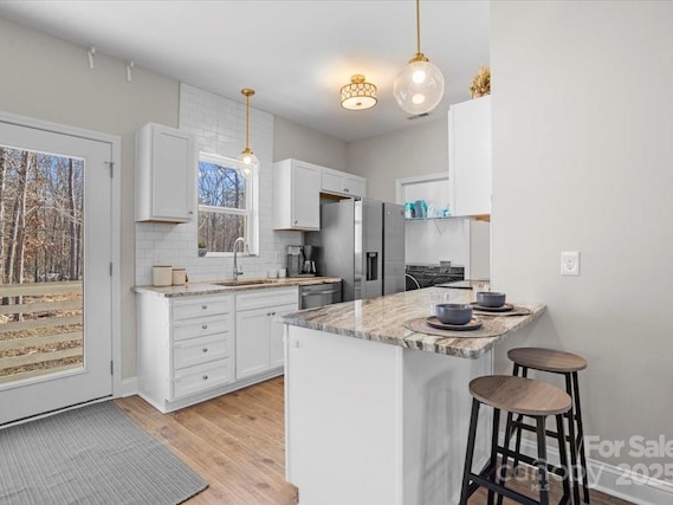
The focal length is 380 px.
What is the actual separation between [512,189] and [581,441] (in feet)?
4.25

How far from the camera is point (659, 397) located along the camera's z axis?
178 centimetres

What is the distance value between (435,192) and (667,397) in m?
3.44

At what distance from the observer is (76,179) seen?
9.37 feet

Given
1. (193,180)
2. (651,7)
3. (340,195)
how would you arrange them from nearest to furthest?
(651,7) < (193,180) < (340,195)

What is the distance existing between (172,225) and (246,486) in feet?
7.72

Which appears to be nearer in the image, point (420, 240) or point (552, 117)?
point (552, 117)

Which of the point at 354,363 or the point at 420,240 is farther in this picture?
the point at 420,240

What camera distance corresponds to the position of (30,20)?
255 cm

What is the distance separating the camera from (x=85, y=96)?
2904 mm

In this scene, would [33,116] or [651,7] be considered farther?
[33,116]

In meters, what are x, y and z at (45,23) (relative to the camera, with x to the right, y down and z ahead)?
(-2.03, -1.60, 2.57)

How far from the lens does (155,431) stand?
98.7 inches

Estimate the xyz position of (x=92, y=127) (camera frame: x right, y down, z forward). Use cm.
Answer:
(-193, -99, 293)

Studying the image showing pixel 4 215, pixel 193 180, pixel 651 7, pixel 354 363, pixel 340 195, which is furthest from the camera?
pixel 340 195

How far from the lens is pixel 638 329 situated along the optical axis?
1.81m

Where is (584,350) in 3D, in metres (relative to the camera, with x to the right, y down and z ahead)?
(1.26, 0.50, 1.94)

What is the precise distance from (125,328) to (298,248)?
204cm

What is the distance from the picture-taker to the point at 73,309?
2827 millimetres

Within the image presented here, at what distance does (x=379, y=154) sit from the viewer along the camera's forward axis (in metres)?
5.19

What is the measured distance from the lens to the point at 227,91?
12.2 ft

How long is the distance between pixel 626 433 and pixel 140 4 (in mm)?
3670

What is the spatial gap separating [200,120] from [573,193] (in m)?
3.21
